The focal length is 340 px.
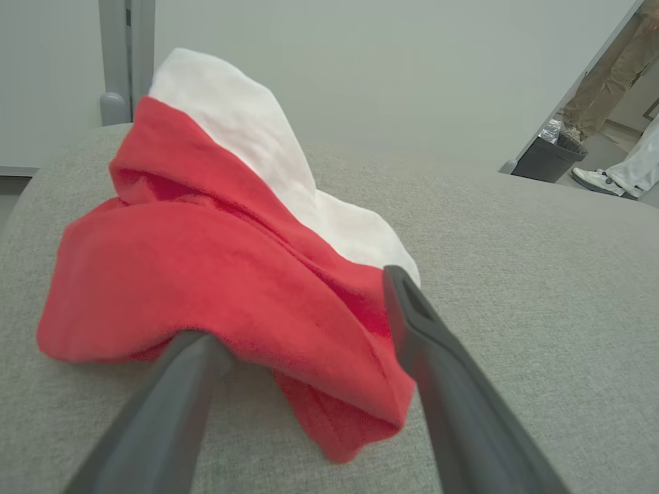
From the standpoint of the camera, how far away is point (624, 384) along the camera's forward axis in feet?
0.80

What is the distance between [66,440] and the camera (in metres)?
0.12

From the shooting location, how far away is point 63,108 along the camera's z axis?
1.687 feet

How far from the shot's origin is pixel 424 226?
11.81 inches

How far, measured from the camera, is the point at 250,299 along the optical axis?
9.2 cm

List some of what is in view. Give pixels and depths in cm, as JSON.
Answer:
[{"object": "seat", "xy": [505, 302], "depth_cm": 26.0}]

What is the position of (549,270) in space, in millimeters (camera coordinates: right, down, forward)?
(197, 22, 313)

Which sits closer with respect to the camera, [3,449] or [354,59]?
[3,449]

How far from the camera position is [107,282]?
9.4 centimetres

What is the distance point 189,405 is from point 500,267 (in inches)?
11.11

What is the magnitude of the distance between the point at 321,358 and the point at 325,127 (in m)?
0.67

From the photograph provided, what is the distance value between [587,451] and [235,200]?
23.5 centimetres

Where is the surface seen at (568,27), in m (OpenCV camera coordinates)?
(0.510, -0.471, 0.728)

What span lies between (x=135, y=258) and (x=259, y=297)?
3.8 cm

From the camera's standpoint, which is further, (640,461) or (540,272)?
(540,272)

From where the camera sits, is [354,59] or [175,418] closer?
[175,418]

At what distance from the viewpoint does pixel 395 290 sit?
96 millimetres

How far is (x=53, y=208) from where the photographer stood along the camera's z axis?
0.21m
